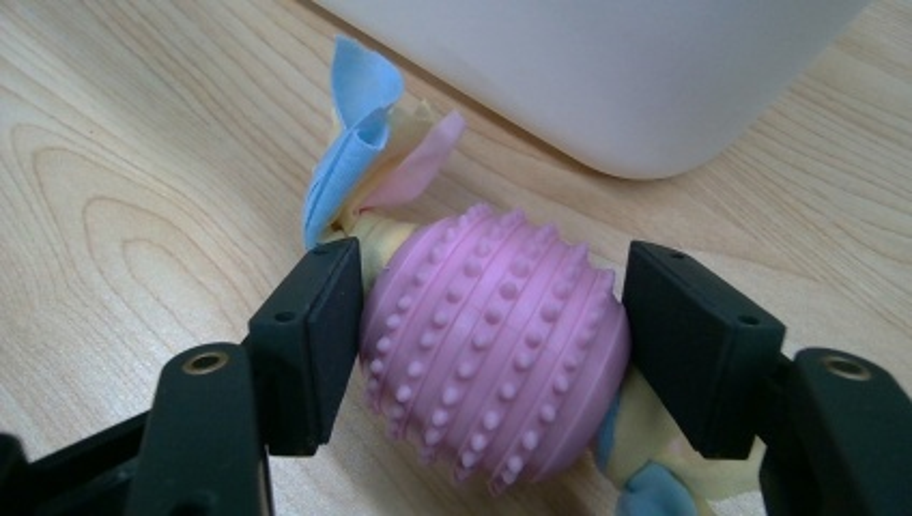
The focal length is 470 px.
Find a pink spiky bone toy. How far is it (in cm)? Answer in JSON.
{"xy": [495, 334], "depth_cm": 7.7}
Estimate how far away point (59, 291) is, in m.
0.135
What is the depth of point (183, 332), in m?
0.131
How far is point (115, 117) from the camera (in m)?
0.160
